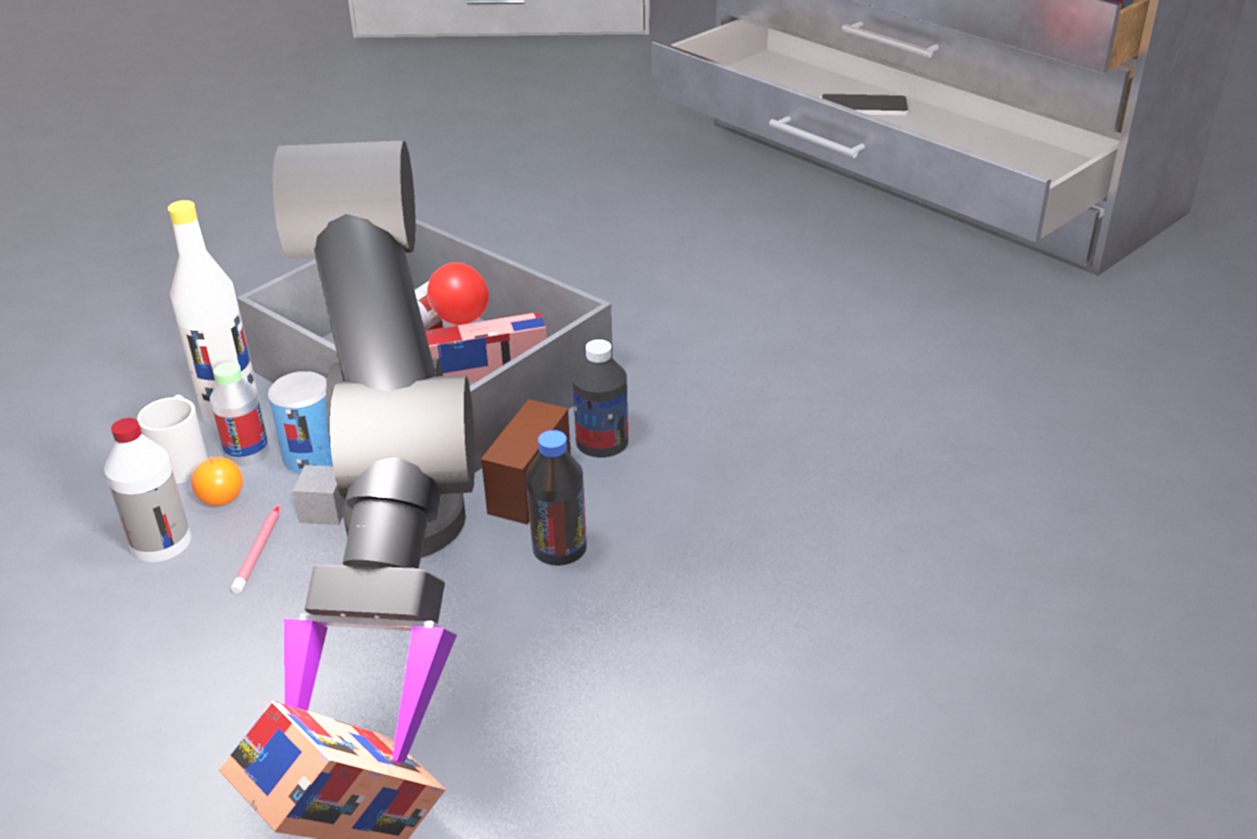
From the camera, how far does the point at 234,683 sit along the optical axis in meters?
1.364

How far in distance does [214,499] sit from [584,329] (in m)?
0.503

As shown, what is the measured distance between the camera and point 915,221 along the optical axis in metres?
2.139

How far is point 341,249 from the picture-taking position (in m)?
1.211

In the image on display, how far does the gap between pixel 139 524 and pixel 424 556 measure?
320 millimetres

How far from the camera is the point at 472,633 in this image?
1415 mm

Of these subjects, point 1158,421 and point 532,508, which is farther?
point 1158,421

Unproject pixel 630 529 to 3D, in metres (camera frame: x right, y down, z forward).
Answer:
(0.003, 0.129, 1.546)

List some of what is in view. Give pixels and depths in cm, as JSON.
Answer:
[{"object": "mug", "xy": [175, 433], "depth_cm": 159.1}, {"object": "can", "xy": [301, 419], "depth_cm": 158.7}]

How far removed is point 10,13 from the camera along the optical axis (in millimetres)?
3033

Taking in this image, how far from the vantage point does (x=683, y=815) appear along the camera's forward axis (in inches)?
48.08

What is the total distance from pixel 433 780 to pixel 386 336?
39.9 centimetres

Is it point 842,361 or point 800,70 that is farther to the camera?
point 800,70

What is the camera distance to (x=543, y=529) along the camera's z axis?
4.820 ft

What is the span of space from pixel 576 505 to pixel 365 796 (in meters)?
0.467

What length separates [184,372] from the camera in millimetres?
1828

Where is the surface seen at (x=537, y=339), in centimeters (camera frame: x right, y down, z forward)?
(-12.0, -10.6, 174.0)

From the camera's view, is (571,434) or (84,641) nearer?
(84,641)
